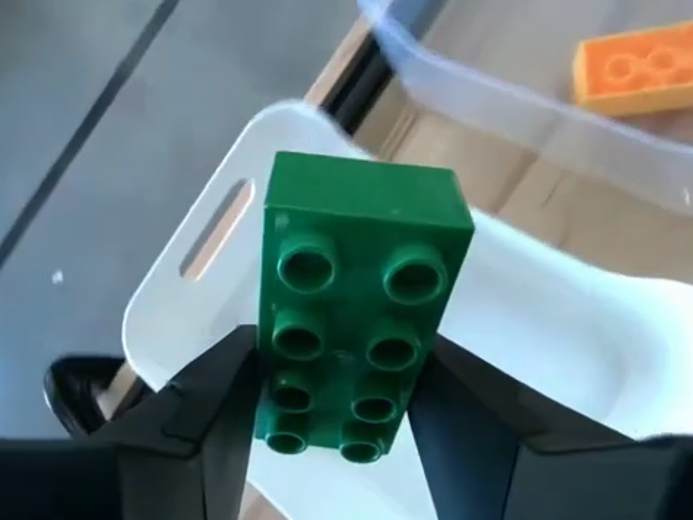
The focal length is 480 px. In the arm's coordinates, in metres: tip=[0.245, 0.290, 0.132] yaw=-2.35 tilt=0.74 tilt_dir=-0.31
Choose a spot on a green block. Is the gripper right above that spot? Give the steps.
Green block: pixel (357, 319)
Spot straight below the gripper: (333, 349)
Offset right in the picture ≈ 0.013 m
Offset up in the picture ≈ 0.001 m
Picture right, in the arm's axes = (cos(yaw), sin(yaw)) = (cos(-2.35), sin(-2.35)) = (-0.703, -0.711)
Picture up, in the arm's axes = (-sin(yaw), cos(yaw)) = (0.711, -0.703)
Move = offset right * picture right + offset up * picture up = 0.013 * (-0.703, -0.711) + 0.001 * (0.711, -0.703) = (-0.008, -0.010) m
Target = tip + move = (0.245, 0.290) + (-0.008, -0.010) = (0.237, 0.280) m
Length of the move = sqrt((-0.008)^2 + (-0.010)^2) = 0.013 m
Lined up (within 0.02 m)? 0.013 < 0.02, so yes
